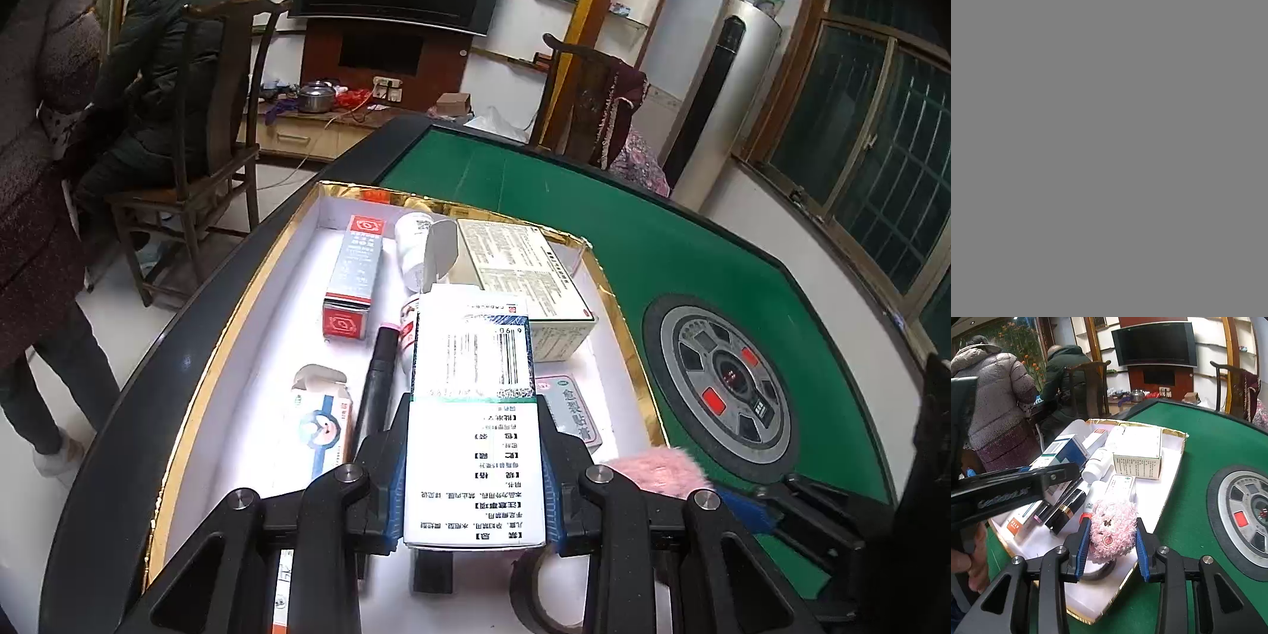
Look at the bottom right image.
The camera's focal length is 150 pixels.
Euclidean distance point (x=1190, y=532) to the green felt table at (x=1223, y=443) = 0.261 metres
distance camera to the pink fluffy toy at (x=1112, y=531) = 0.104 metres
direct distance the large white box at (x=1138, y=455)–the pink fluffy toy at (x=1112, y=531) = 0.133 metres
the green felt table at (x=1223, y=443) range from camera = 0.280 metres
